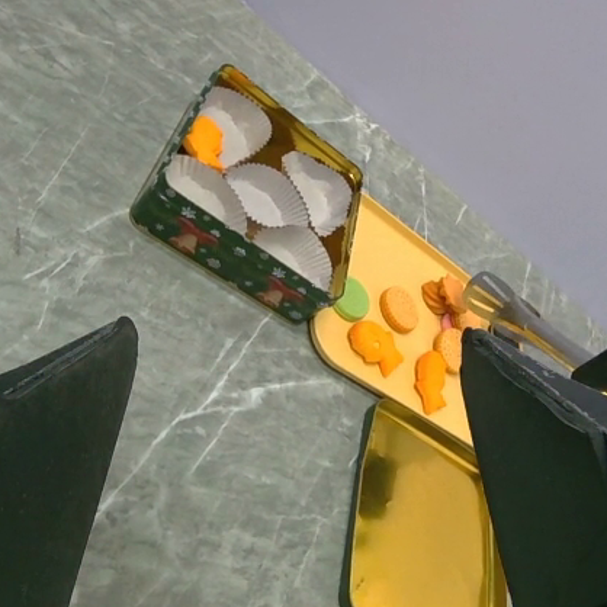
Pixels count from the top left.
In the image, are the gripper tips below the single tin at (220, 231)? yes
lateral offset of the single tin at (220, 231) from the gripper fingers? left by 0.068 meters
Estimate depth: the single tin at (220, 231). 0.411 meters
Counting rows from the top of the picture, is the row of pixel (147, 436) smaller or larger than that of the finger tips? larger
